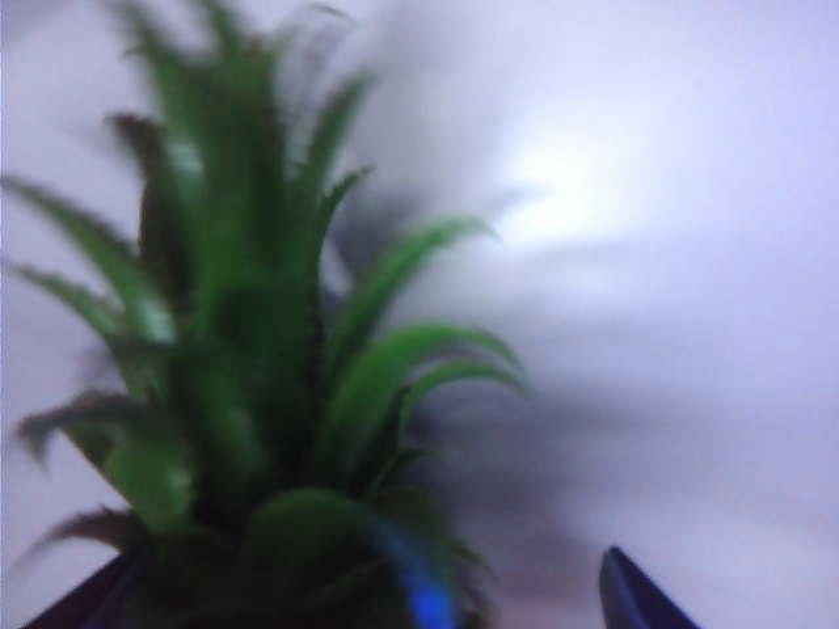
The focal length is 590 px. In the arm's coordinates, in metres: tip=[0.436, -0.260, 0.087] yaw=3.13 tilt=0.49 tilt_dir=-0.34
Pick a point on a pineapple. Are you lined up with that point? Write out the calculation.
Pineapple: pixel (252, 444)
Going straight down, the gripper lands at: (500, 401)
Error right in the image ≈ -0.024 m
Error up in the image ≈ 0.013 m (measured parallel to the ground, though from here the point appears below the landing spot)
Image right, in the arm's axes = (cos(yaw), sin(yaw)) = (cos(3.13), sin(3.13)) = (-1.000, 0.012)
Image up, in the arm's axes = (-sin(yaw), cos(yaw)) = (-0.012, -1.000)
Move = error right × image right + error up × image up = -0.024 × (-1.000, 0.012) + 0.013 × (-0.012, -1.000) = (0.024, -0.013) m
Target = tip + move = (0.436, -0.260) + (0.024, -0.013) = (0.460, -0.273) m
Length of the move = √(0.024² + (-0.013)²) = 0.027 m
Lined up (within 0.02 m)? 0.027 ≥ 0.02, so no
